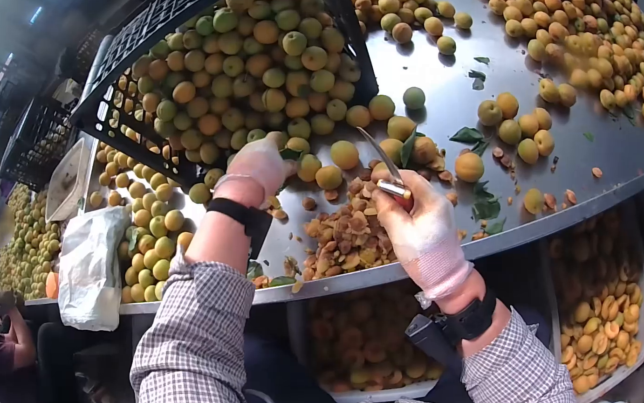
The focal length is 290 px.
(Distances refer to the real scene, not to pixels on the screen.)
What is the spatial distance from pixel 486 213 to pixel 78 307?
33.27 inches

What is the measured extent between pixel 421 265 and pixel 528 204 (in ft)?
0.940

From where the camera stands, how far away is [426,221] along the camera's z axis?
10.19 inches

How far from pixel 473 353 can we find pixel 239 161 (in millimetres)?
376

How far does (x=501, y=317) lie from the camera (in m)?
0.240

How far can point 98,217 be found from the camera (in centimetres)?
56.3

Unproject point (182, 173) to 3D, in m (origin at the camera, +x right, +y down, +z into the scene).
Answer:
(-0.304, -0.064, 0.576)

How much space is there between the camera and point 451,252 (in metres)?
0.251

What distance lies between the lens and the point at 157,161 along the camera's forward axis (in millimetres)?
522

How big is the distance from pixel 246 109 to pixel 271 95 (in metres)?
0.072

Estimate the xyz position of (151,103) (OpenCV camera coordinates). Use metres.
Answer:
(-0.361, -0.218, 0.514)

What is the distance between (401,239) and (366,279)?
141 millimetres

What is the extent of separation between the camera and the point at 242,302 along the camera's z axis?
290 millimetres

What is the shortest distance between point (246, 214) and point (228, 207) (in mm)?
24

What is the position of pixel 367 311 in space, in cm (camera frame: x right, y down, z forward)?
(9.9, 22.6, 55.9)

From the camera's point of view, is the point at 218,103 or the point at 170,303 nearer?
the point at 170,303

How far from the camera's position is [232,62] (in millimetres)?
483

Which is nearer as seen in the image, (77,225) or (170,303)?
(170,303)

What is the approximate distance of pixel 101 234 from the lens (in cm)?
53.5

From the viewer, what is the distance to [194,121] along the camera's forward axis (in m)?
0.521
